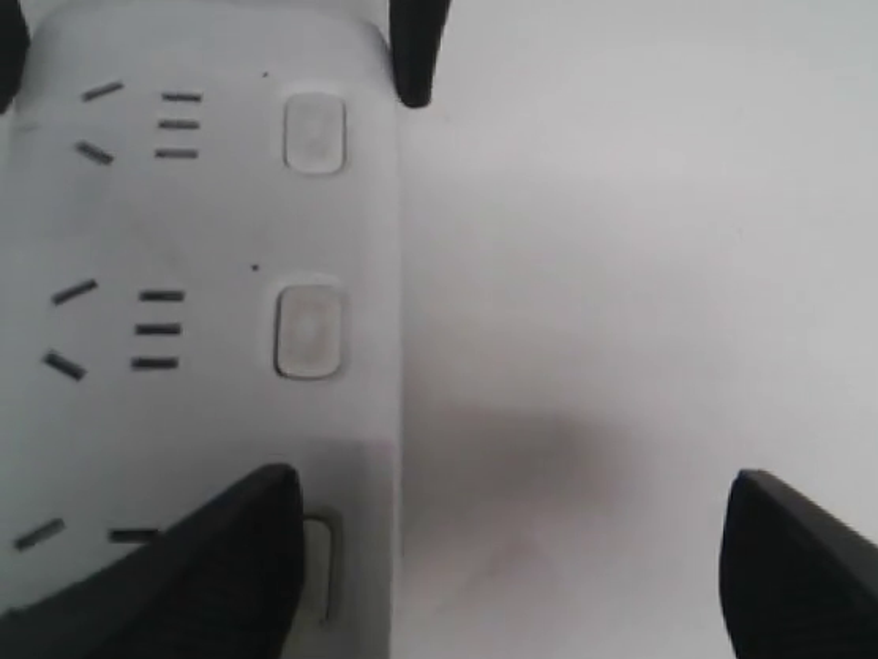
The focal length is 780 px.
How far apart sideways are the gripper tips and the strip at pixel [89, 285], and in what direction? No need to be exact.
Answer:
The left-right offset of the strip at pixel [89, 285] with respect to the end effector is 7 centimeters left.
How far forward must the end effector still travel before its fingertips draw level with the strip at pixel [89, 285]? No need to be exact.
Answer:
To be level with the strip at pixel [89, 285], the gripper must still advance 3 centimeters.
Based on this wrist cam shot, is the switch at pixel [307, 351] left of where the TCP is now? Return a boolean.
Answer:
true
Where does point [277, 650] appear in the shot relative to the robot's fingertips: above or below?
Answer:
In the shot, point [277, 650] is below the robot's fingertips.
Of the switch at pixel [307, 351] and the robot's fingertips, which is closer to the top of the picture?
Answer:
The switch at pixel [307, 351] is nearer the top of the picture than the robot's fingertips.
